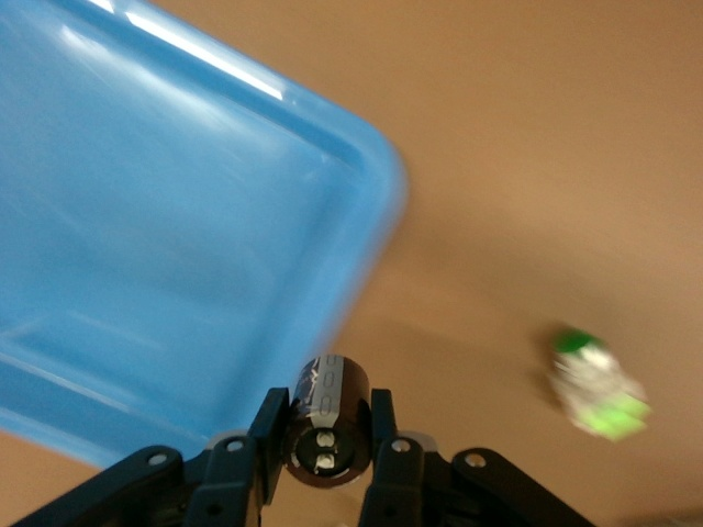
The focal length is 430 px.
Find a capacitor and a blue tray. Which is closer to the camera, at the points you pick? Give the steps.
Capacitor: pixel (327, 436), depth ~ 13.7 cm
Blue tray: pixel (199, 211), depth ~ 25.6 cm
Compare the depths: 13.7 < 25.6
Answer: capacitor
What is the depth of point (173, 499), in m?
0.105
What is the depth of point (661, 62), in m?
0.240
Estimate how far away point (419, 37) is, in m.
0.234
